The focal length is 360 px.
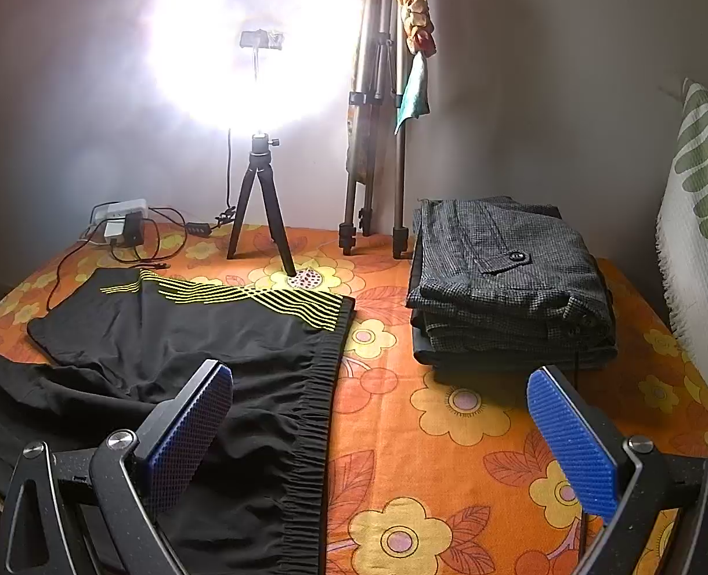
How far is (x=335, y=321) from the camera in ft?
1.373

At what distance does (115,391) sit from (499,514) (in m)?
0.365

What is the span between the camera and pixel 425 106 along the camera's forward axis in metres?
0.448

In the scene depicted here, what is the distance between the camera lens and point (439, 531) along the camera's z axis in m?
0.215

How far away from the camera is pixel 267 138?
0.461 m

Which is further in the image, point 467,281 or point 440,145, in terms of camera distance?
point 440,145

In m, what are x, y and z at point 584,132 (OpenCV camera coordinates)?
(0.405, -0.272, 0.487)

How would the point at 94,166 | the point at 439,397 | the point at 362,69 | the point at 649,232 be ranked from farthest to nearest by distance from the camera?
the point at 94,166 > the point at 649,232 > the point at 362,69 > the point at 439,397

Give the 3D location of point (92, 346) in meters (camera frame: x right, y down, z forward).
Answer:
(-0.335, 0.080, 0.359)

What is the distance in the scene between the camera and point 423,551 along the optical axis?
0.662ft

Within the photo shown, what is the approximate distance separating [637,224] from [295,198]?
69.3cm

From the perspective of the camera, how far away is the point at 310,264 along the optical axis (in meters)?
0.551

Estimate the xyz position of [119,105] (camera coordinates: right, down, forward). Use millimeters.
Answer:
(-517, -378, 567)

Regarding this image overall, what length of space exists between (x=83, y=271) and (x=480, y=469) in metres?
0.702

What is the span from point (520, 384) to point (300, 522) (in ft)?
0.848

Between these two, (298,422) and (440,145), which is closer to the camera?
(298,422)

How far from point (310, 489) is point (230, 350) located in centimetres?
19.0

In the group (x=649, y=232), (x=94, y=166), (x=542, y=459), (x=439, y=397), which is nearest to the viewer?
(x=542, y=459)

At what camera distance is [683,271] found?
0.408m

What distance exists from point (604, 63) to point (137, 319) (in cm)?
84.2

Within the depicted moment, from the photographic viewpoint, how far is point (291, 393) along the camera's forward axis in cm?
32.5

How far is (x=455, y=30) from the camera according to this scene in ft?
1.461

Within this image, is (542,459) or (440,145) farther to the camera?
(440,145)
